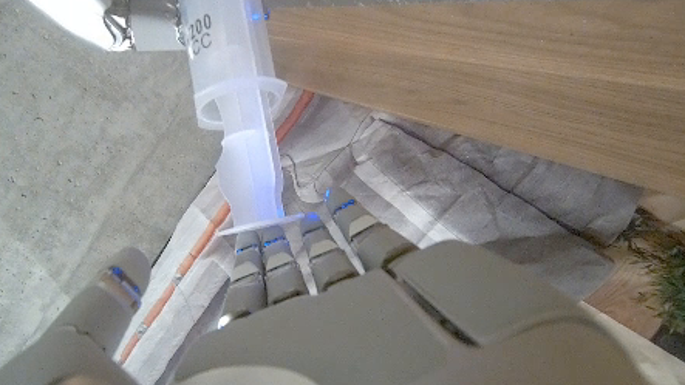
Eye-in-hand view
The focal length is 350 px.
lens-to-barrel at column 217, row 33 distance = 17.6 centimeters
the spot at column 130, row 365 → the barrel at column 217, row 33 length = 87.3 centimeters
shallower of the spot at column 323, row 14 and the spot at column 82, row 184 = the spot at column 323, row 14
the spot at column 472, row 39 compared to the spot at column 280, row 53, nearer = the spot at column 472, row 39
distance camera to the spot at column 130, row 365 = 75.4 centimeters
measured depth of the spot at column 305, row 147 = 78.5 centimeters
